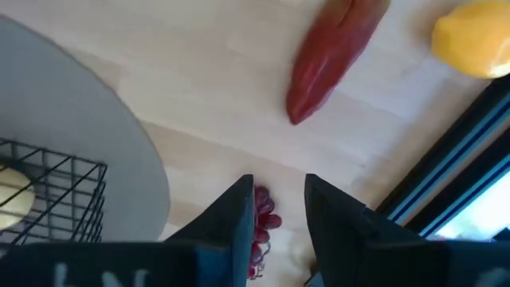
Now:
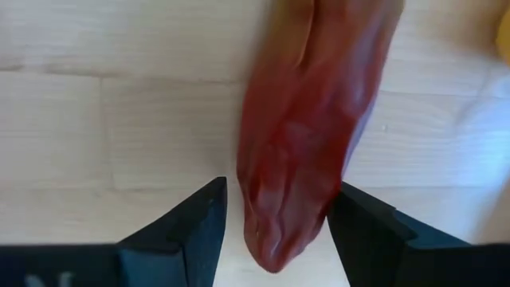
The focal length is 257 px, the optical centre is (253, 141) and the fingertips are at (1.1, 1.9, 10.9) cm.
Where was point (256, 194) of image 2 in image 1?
[302, 77]
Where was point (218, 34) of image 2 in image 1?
out of view
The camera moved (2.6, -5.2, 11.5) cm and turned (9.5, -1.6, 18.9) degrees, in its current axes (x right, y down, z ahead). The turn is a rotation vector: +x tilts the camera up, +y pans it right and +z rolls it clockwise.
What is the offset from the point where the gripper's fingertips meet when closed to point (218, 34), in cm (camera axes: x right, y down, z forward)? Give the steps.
In image 1: out of view, so can't triangulate
Depth ≈ 9.5 cm
Right of the camera = (x − centre x) × depth / focal length = (218 − 253) × 9.5 / 257 = -1.3 cm
Down from the camera = (y − centre y) × depth / focal length = (34 − 141) × 9.5 / 257 = -4.0 cm
Offset = (right, down, depth) − fingertips = (-1.3, -4.0, 9.5) − (1.1, 1.9, 10.9) = (-2.4, -5.9, -1.4) cm
Would the fingertips close on that exact spot? no
